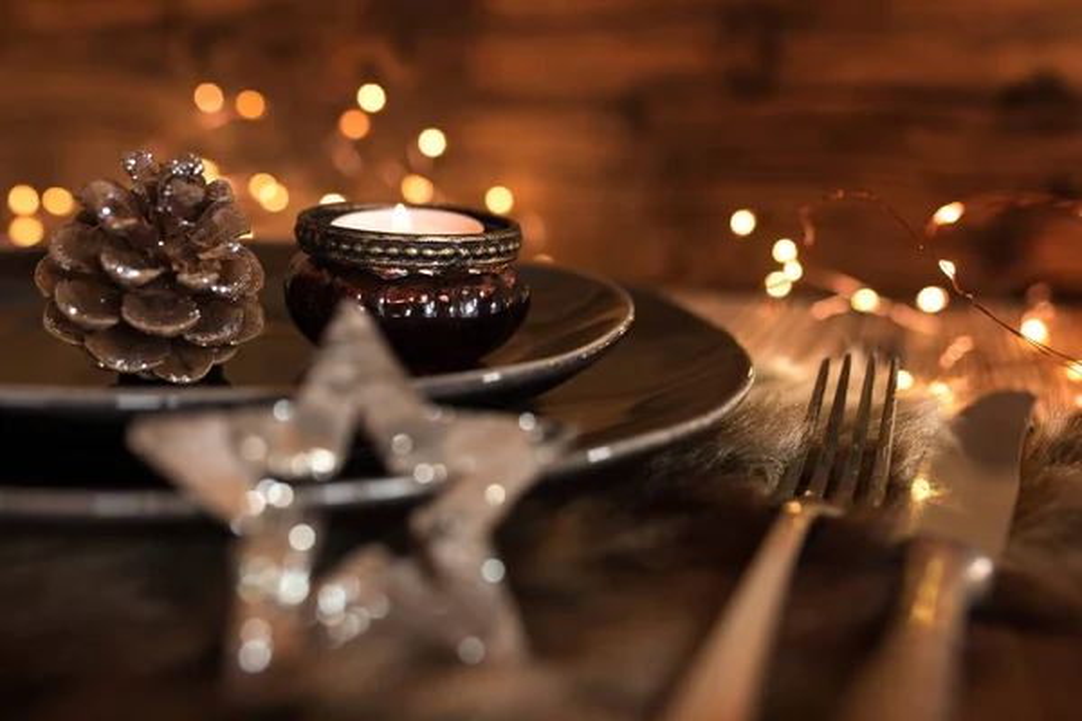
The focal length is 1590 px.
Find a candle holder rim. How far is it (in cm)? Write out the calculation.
Location: (406, 244)
Endpoints: (294, 235), (520, 247)
Apparent size = √((520 − 294)² + (247 − 235)²) = 226 px
Real size ≈ 5.6 cm
Distance from the camera = focal length × real size ÷ apparent size = 1590 × 5.6 ÷ 226 = 39.4 cm
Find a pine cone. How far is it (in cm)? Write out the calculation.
Location: (154, 273)
Endpoints: (139, 374), (170, 161)
Apparent size = √((170 − 139)² + (374 − 161)²) = 215 px
Real size ≈ 5.3 cm
Distance from the camera = focal length × real size ÷ apparent size = 1590 × 5.3 ÷ 215 = 39.2 cm
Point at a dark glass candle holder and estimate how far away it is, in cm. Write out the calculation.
Location: (412, 283)
Endpoints: (291, 264), (529, 305)
Apparent size = √((529 − 291)² + (305 − 264)²) = 242 px
Real size ≈ 6.1 cm
Distance from the camera = focal length × real size ÷ apparent size = 1590 × 6.1 ÷ 242 = 40.1 cm
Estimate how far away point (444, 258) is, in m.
0.40
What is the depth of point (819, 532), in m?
0.35
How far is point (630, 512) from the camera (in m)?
0.36
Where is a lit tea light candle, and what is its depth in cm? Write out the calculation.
Location: (412, 222)
Endpoints: (334, 219), (484, 226)
Apparent size = √((484 − 334)² + (226 − 219)²) = 150 px
Real size ≈ 4.2 cm
Distance from the camera = focal length × real size ÷ apparent size = 1590 × 4.2 ÷ 150 = 44.5 cm
